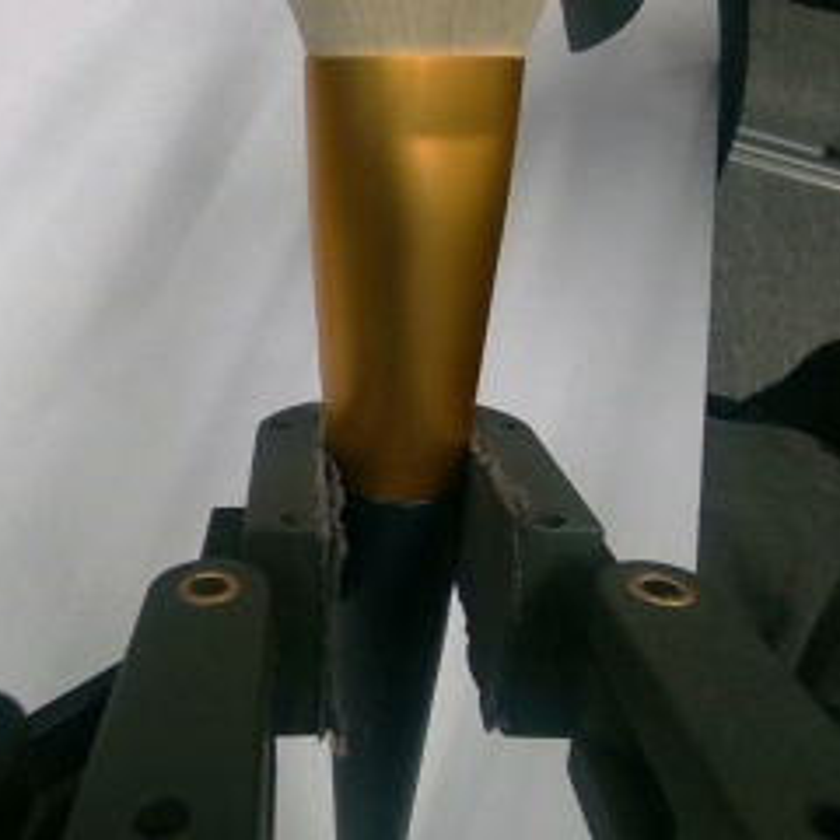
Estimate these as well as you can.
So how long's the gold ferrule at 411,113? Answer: Roughly 0.049 metres
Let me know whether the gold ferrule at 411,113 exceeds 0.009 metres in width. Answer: Yep
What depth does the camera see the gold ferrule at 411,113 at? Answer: Roughly 0.074 metres
